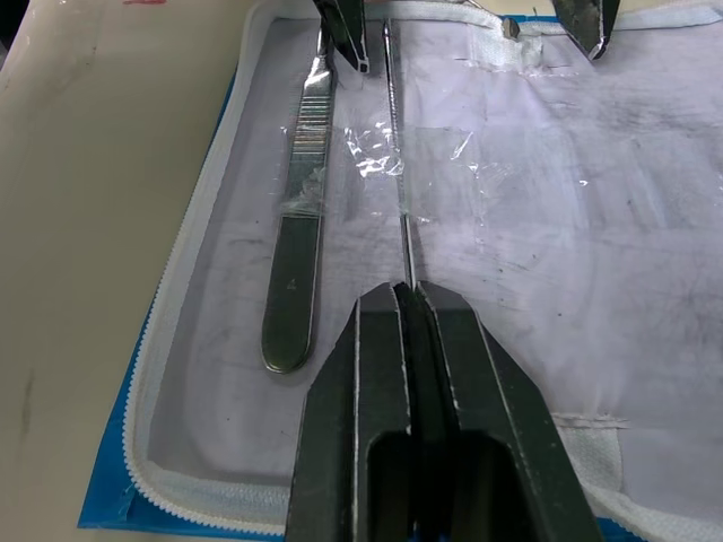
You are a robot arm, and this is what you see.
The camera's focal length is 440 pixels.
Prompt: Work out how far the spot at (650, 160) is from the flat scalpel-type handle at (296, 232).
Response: 0.10 metres

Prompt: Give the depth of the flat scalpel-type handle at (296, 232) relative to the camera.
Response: 0.11 metres

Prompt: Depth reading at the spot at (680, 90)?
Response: 0.13 metres

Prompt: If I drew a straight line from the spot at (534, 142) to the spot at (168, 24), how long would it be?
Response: 0.15 metres

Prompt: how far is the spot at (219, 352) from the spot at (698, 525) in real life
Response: 0.10 metres

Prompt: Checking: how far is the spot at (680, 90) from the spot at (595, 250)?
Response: 0.07 metres

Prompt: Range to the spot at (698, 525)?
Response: 0.08 metres

